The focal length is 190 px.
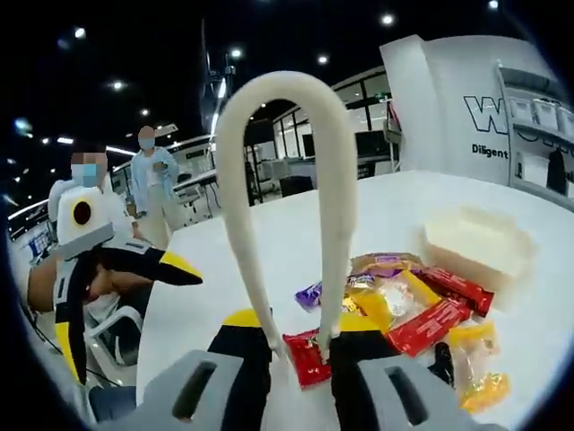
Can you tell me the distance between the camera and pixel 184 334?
13.8 cm

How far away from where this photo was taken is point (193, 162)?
14.831 ft

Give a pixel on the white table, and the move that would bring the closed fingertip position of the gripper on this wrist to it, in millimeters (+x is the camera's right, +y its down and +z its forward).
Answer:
[404,206], offset (227, -92, 248)

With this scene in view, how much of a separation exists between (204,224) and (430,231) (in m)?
0.506

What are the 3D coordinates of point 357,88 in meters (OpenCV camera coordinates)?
(1.201, -2.718, 2.962)

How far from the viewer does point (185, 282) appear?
0.491ft

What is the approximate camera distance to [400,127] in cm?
206.6

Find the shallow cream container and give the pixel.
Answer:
[481,247]

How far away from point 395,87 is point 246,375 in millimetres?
2944

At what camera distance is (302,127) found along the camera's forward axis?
437.3 centimetres

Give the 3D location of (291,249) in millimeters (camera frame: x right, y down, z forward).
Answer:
(-10, 38, 279)

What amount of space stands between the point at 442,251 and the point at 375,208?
0.803 feet

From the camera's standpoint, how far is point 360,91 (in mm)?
2933

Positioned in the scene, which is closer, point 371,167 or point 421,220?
point 421,220

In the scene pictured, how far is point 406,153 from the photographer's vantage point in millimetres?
2155

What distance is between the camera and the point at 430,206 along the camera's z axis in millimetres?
361

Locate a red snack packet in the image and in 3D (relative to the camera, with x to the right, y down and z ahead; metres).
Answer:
(305, 358), at (0.005, 0.090, 0.103)

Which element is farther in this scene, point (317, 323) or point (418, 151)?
point (418, 151)

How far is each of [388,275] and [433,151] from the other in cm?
248.6

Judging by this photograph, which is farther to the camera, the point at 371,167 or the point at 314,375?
the point at 371,167
